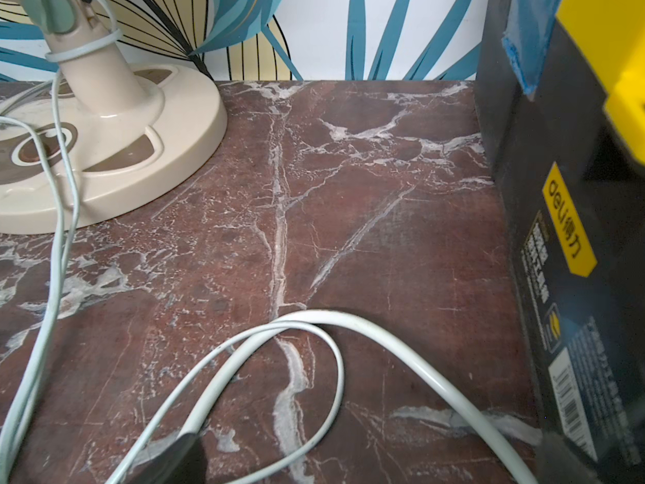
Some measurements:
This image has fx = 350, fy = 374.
Along the gripper's pointing direction, how far is the fingertip plane from the beige desk fan?
Answer:
approx. 0.246 meters
What two moves in the plane at right angles to the fingers would put the TCP in line with the beige desk fan?
Answer:
left: 0.193 meters; up: 0.055 meters
